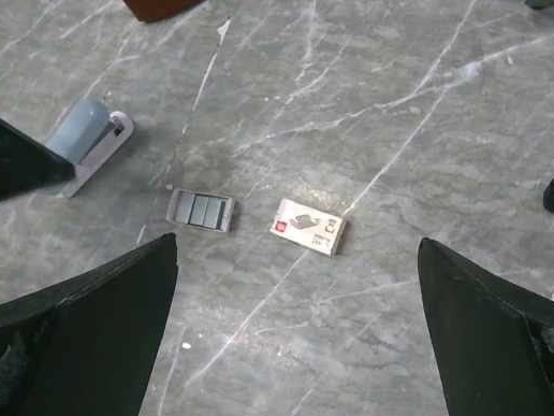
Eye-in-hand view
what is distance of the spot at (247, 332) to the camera 357 mm
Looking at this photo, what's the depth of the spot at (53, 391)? 83 mm
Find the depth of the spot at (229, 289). 368 mm
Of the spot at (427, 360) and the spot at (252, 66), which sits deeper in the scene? The spot at (252, 66)
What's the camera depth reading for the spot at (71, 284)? 103 mm
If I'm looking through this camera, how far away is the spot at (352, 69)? 363 mm
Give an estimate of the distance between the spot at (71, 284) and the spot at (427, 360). 277 mm
